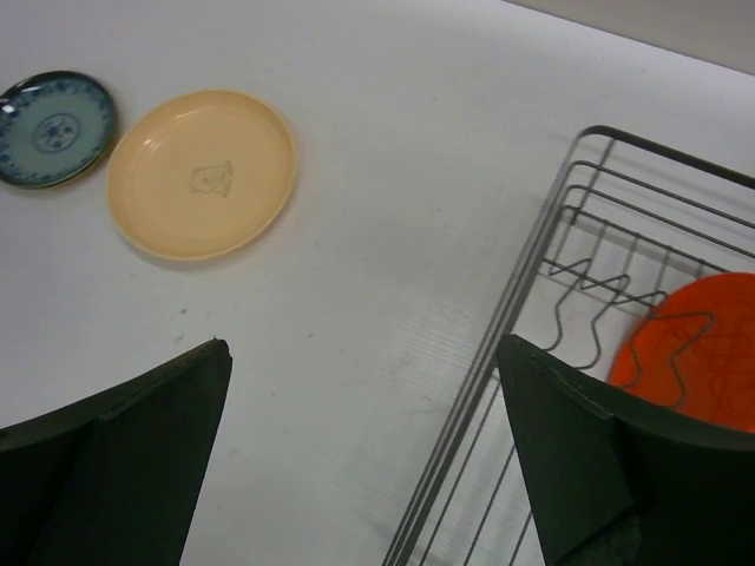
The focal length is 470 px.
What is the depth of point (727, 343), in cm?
35.3
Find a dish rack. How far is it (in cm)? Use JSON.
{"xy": [641, 218], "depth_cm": 45.3}
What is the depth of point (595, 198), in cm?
46.3
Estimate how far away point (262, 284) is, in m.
0.455
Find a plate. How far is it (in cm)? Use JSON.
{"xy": [203, 173], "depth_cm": 49.3}
